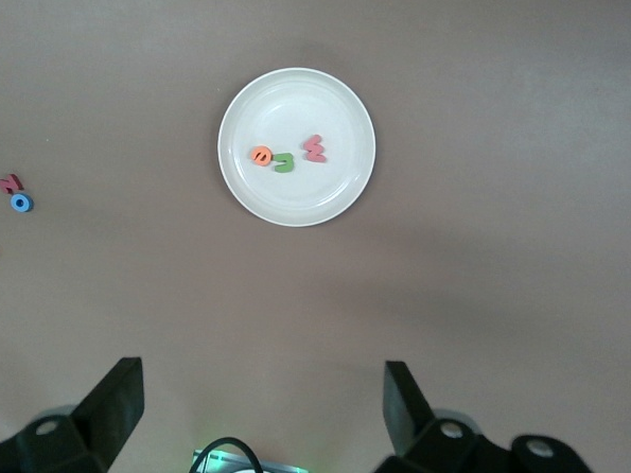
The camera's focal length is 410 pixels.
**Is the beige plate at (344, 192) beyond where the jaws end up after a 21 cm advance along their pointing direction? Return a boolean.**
true

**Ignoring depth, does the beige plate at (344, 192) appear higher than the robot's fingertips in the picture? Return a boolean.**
true

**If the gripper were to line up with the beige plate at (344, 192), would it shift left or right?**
right

